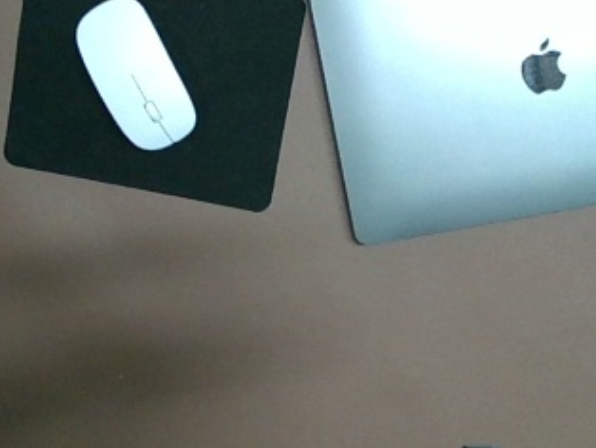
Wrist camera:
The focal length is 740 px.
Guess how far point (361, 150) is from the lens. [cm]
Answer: 53.3 centimeters
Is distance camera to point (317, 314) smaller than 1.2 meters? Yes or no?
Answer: Yes
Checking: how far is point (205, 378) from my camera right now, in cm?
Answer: 57.9 centimeters
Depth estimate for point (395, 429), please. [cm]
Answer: 57.9 centimeters
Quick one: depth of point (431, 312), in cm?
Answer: 55.9 centimeters
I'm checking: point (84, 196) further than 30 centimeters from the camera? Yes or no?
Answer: Yes
